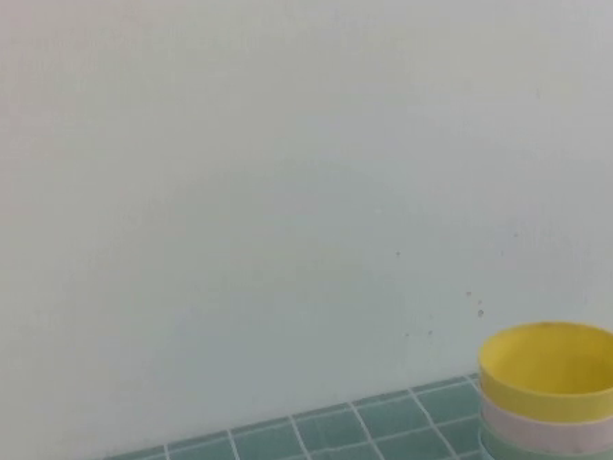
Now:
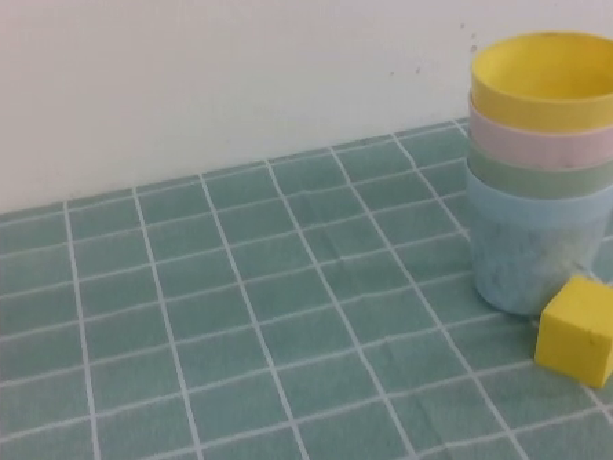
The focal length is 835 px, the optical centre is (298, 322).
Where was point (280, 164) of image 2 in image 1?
[304, 420]
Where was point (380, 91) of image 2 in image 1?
[397, 352]
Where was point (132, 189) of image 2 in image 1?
[164, 446]
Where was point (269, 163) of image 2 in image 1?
[293, 419]
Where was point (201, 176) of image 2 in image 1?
[229, 433]
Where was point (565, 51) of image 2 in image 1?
[564, 340]
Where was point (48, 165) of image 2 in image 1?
[87, 428]
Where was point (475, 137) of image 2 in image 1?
[486, 416]
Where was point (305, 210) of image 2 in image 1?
out of view
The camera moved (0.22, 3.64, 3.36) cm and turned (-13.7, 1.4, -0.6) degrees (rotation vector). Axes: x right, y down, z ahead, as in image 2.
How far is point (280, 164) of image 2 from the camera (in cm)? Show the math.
In image 1: (304, 420)
Lens distortion: small
Corrected for the turn = (304, 420) rotated by (13.7, -1.4, 0.6) degrees = (284, 219)
Shift in y = 219 - 164 = 55 px
Pixels from centre = 219 - 322 = -103 px
Depth = (focal length * move down - pixels from centre * move ahead) / shift = (835 * 3.64 - (-103) * 3.36) / 55 = (3039.4 - (-346.08)) / 55 = 3385.48 / 55 = 61.6 cm
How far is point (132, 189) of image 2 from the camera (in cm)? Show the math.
In image 1: (164, 446)
Lens distortion: small
Corrected for the turn = (164, 446) rotated by (13.7, -1.4, 0.6) degrees = (144, 244)
Shift in y = 244 - 189 = 55 px
Pixels from centre = 244 - 322 = -78 px
Depth = (focal length * move down - pixels from centre * move ahead) / shift = (835 * 3.64 - (-78) * 3.36) / 55 = (3039.4 - (-262.08)) / 55 = 3301.48 / 55 = 60.0 cm
